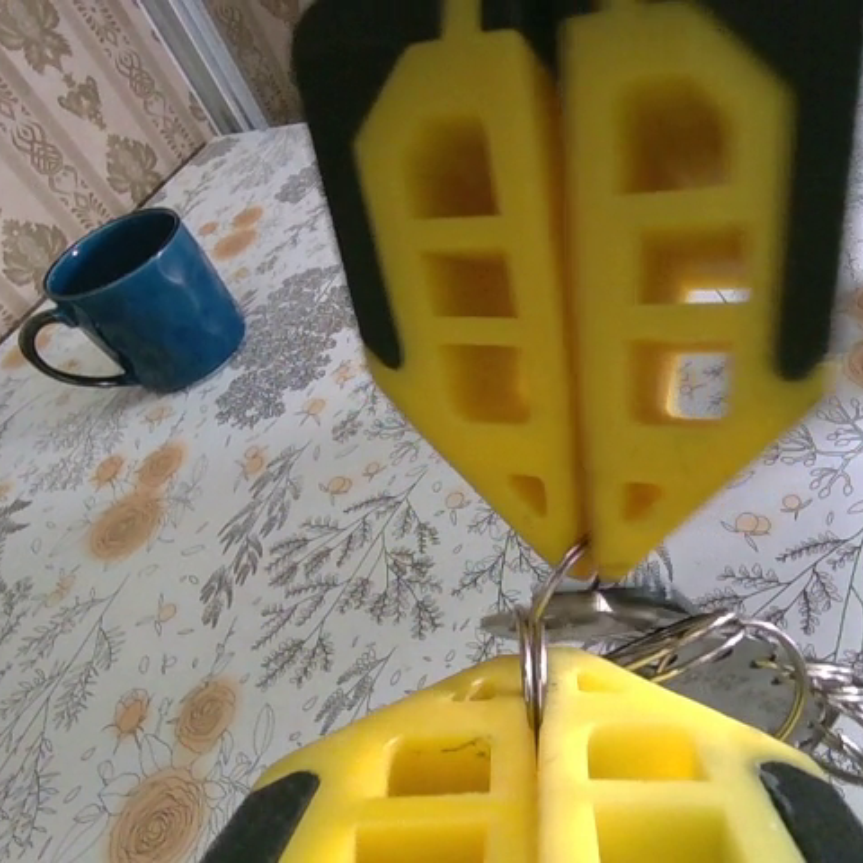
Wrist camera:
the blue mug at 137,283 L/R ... left
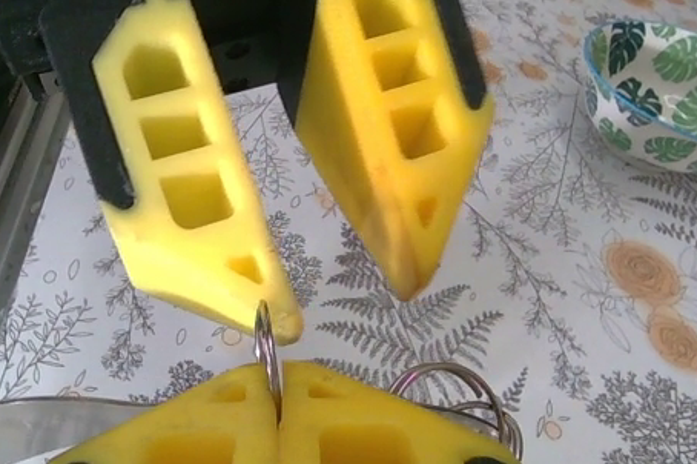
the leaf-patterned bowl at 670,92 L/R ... right
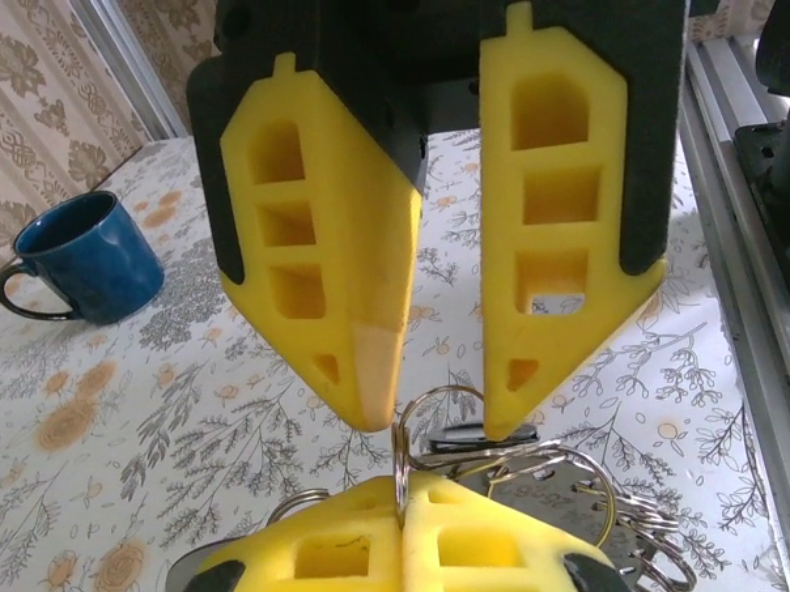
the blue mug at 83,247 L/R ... left
